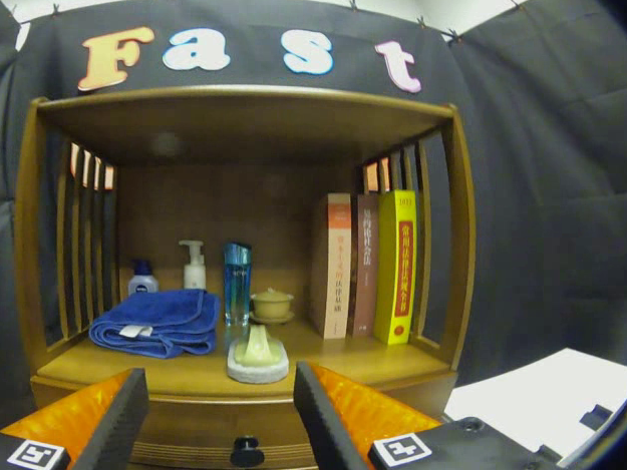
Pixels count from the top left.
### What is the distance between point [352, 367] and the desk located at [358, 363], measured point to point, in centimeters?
1.6 centimeters

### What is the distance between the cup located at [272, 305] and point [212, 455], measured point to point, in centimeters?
35.3 centimeters

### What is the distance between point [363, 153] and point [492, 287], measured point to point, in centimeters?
93.0 centimeters

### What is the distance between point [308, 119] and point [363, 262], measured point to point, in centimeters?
28.4 centimeters

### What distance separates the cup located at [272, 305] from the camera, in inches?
24.3 inches

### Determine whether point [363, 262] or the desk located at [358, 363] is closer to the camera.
the desk located at [358, 363]

